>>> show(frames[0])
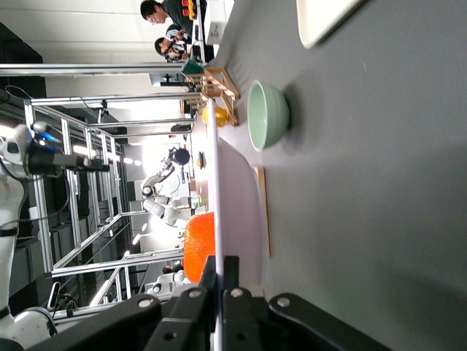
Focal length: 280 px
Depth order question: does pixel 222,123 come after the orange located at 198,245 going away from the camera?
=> yes
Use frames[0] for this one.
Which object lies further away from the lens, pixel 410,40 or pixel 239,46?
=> Pixel 239,46, by depth.
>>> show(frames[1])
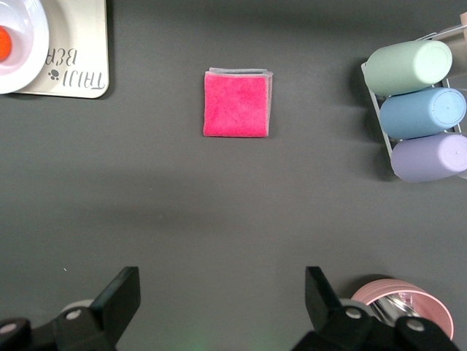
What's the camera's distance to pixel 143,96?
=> It's 531 mm away.
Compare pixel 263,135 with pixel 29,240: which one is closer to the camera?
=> Should be pixel 263,135.
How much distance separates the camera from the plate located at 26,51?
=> That's 516 mm.
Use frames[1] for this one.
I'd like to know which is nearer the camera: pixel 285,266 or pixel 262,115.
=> The nearer one is pixel 262,115.
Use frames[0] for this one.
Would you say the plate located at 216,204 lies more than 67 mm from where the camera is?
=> yes
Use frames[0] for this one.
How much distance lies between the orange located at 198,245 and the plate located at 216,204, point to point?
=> That's roughly 69 mm.
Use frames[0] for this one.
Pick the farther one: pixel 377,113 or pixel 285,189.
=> Pixel 285,189, by depth.
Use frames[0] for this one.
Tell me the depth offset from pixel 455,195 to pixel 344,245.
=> Around 161 mm deeper.
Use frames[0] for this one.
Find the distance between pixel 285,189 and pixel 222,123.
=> I get 505 mm.
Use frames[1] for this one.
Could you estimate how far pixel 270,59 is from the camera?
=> 509 mm or so.
